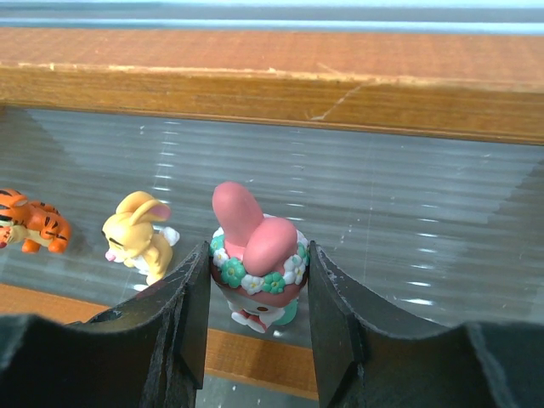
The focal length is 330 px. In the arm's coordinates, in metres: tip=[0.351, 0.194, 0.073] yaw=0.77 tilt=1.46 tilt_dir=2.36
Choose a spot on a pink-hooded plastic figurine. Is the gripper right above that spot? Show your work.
Pink-hooded plastic figurine: at (257, 248)
Going straight down, the gripper lands at: (263, 252)
Gap right in the picture ≈ 0.002 m
Gap up in the picture ≈ -0.013 m
Picture right, in the arm's axes = (cos(yaw), sin(yaw)) = (cos(0.77), sin(0.77)) = (0.718, 0.696)
Picture up, in the arm's axes = (-sin(yaw), cos(yaw)) = (-0.696, 0.718)
Move = gap right × picture right + gap up × picture up = 0.002 × (0.718, 0.696) + (-0.013) × (-0.696, 0.718) = (0.010, -0.008) m
New position = tip + move = (0.351, 0.194) + (0.010, -0.008) = (0.361, 0.186) m
Length of the move = √(0.010² + (-0.008)²) = 0.013 m
Lined up (within 0.02 m)? 0.013 < 0.02, so yes
